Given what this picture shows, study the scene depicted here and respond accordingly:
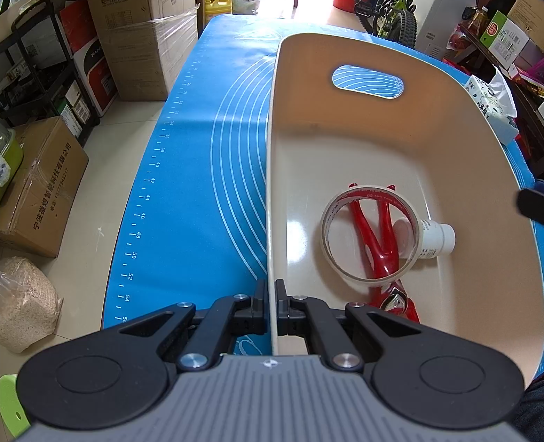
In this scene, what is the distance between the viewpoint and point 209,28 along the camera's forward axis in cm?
38.7

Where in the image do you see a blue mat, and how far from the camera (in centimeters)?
(201, 190), 24.3 centimeters

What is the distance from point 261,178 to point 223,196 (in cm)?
4.2

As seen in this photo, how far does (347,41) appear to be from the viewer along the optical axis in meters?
0.191

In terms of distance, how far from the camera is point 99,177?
0.749 meters

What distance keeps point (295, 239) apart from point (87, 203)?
794mm

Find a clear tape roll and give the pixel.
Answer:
[370,234]

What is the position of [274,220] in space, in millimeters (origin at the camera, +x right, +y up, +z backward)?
(2, 0, -231)

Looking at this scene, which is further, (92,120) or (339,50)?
(92,120)

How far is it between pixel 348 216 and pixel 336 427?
218 mm

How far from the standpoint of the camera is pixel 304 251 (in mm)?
224

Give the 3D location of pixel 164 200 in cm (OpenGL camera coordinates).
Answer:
(-10.4, 2.0, -23.6)

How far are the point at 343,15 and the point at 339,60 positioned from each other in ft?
6.575

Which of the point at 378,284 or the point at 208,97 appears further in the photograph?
the point at 208,97

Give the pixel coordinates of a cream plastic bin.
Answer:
(281,100)

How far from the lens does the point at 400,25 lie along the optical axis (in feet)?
1.706

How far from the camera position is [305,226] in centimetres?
23.4

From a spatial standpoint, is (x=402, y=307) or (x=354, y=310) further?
(x=402, y=307)

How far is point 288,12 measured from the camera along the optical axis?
140.8 centimetres

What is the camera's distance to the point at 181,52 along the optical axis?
0.855m
